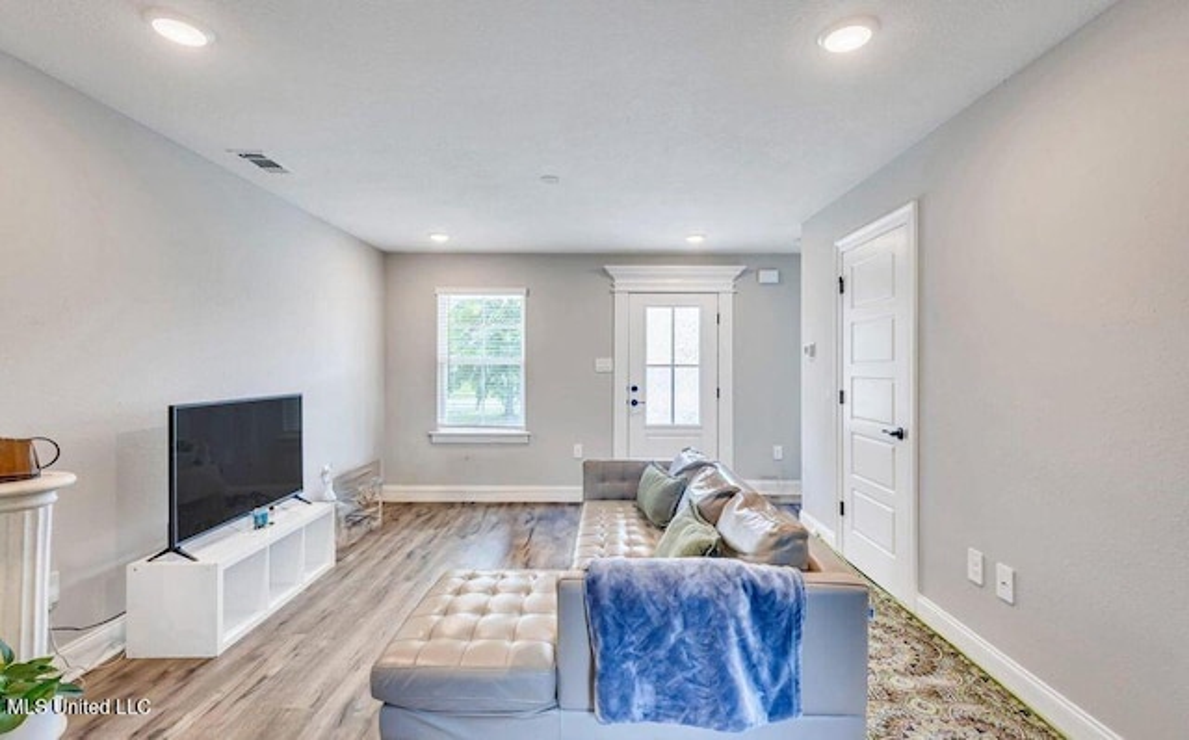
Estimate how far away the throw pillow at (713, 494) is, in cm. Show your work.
Edges: (729, 470), (697, 513)
Real size: about 25.0 cm
Size in pixels = sqrt((729 - 697)^2 + (513 - 470)^2) = 54 px
Focal length: about 540 px
Depth = focal length * real size / size in pixels = 540 * 25.0 / 54 = 250.0 cm
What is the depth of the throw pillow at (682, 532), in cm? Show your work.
Edges: (657, 541), (719, 541)
Real size: about 23.7 cm
Size in pixels = 719 - 657 = 62 px
Depth = focal length * real size / size in pixels = 540 * 23.7 / 62 = 206.4 cm
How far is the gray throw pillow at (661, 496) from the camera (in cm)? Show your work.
Edges: (667, 470), (646, 520)
Real size: about 30.2 cm
Size in pixels = sqrt((667 - 646)^2 + (520 - 470)^2) = 54 px
Depth = focal length * real size / size in pixels = 540 * 30.2 / 54 = 302.0 cm
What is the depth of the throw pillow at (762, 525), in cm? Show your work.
Edges: (717, 531), (807, 531)
Real size: about 31.0 cm
Size in pixels = 807 - 717 = 90 px
Depth = focal length * real size / size in pixels = 540 * 31.0 / 90 = 186.0 cm
